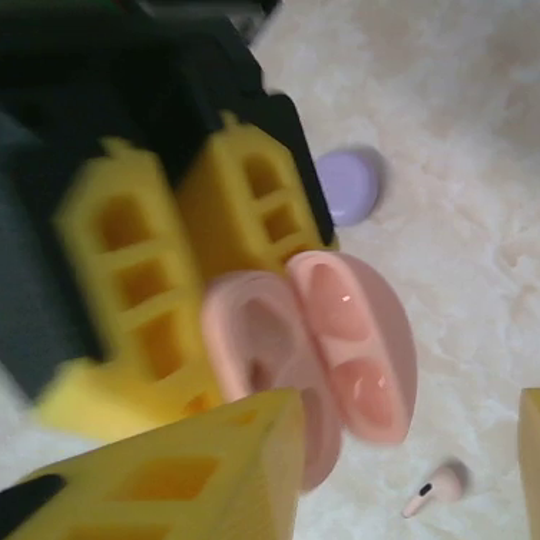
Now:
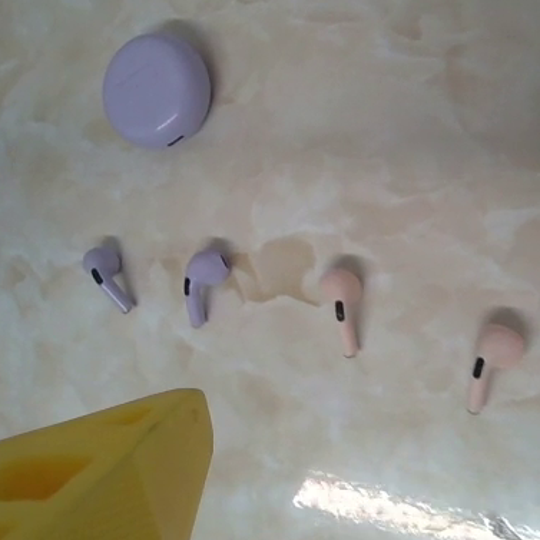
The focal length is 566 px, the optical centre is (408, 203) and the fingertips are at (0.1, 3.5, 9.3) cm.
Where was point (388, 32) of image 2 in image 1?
[498, 250]
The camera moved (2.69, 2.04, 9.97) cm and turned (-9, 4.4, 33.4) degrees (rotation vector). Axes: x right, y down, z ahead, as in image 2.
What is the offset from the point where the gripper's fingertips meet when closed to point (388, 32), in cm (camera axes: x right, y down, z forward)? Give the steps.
In image 1: (498, 250)
Lens distortion: small
Without the rotation = (498, 250) rotated by (9, -4.4, -33.4) degrees = (442, 121)
Disparity in y = 121 - 32 = 89 px
Pixels from centre = 121 - 203 = -82 px
Depth = (focal length * move down - pixels from centre * move ahead) / disparity = (566 * 2.04 - (-82) * 9.97) / 89 = (1154.64 - (-817.54)) / 89 = 1972.18 / 89 = 22.2 cm
Right of the camera = (x - centre x) * depth / focal length = (388 - 408) * 22.2 / 566 = -0.8 cm
Down from the camera = (y - centre y) * depth / focal length = (32 - 203) * 22.2 / 566 = -6.7 cm
From the fingertips = (right, down, depth) - fingertips = (-0.8, -6.7, 22.2) - (0.1, 3.5, 9.3) = (-0.9, -10.2, 12.9) cm
If I closed now, would that point be between the fingertips? no
